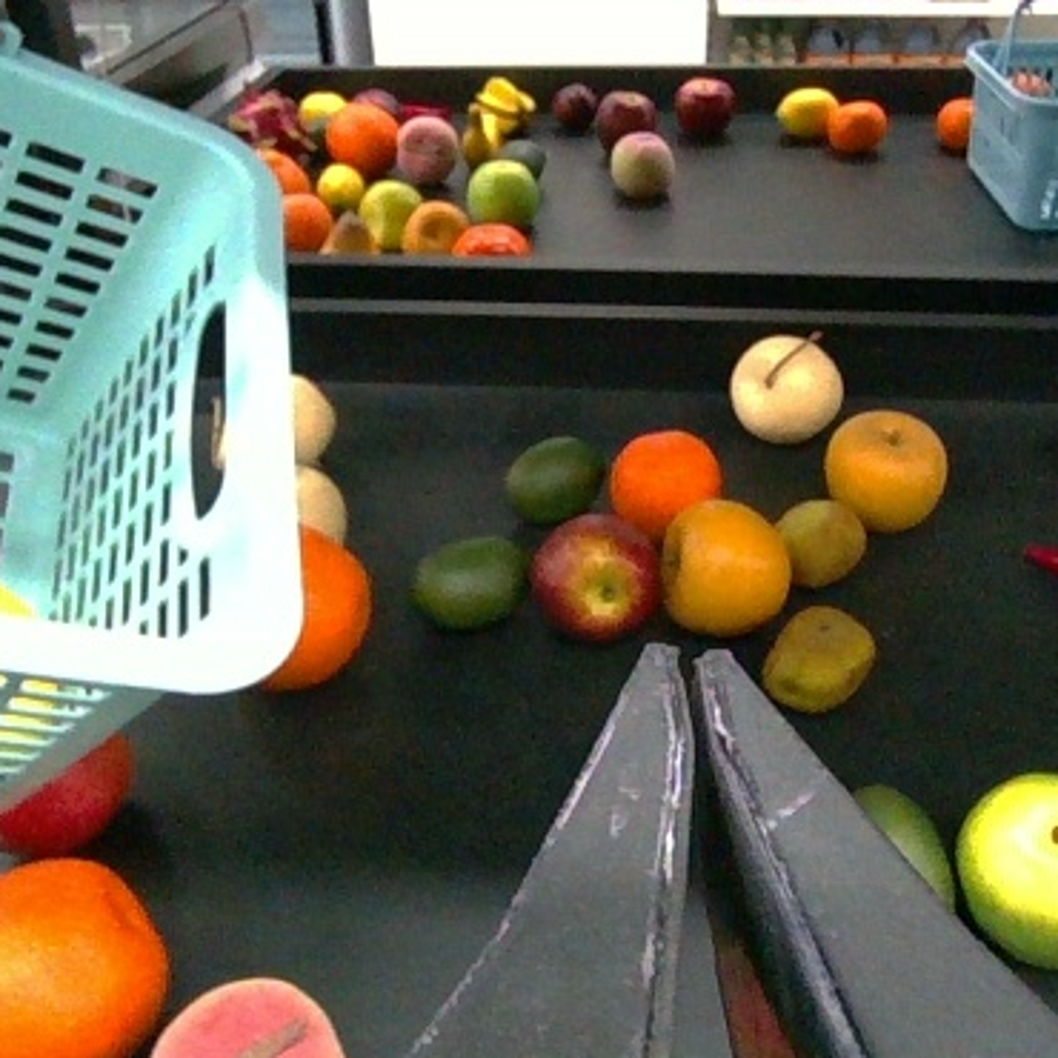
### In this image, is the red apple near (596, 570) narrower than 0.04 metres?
nope

